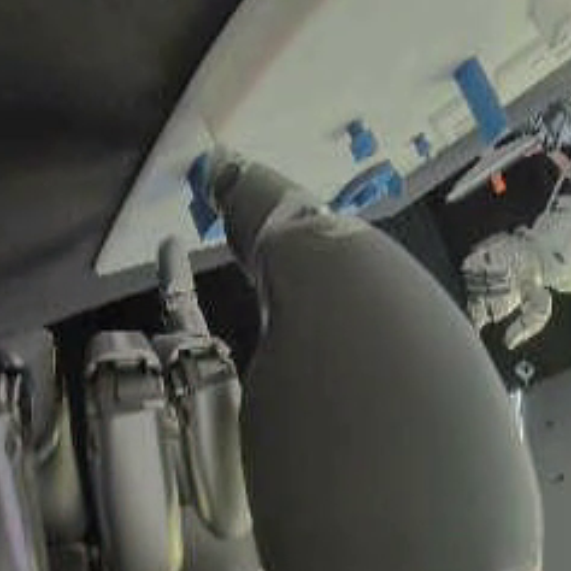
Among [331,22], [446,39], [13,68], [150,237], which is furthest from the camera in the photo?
[150,237]

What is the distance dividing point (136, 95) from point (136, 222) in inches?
2.71

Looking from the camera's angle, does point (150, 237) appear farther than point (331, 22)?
Yes

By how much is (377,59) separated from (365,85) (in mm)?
14

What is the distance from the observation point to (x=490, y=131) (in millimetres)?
143

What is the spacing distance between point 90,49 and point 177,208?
0.313ft

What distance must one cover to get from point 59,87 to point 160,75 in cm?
3.2

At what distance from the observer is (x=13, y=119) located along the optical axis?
0.069 metres

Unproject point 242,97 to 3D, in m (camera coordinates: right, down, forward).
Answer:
(-0.013, -0.047, 0.095)

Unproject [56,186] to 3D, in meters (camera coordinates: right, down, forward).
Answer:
(-0.087, -0.031, 0.103)

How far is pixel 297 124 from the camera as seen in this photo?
0.128 m

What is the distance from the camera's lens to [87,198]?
0.121 meters

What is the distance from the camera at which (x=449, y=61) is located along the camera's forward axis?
135 mm

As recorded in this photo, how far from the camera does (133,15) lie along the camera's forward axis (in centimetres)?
6.8

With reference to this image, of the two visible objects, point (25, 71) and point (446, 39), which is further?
point (446, 39)

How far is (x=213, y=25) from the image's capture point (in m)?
0.085

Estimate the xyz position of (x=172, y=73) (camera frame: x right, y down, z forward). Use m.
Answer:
(-0.036, -0.055, 0.093)

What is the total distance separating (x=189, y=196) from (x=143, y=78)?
0.236 ft

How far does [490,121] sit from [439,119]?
0.112m

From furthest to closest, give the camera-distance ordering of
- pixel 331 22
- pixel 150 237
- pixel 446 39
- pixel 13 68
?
pixel 150 237, pixel 446 39, pixel 331 22, pixel 13 68

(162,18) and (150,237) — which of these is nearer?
(162,18)

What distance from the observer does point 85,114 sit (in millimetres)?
85

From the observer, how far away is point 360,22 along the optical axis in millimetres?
86
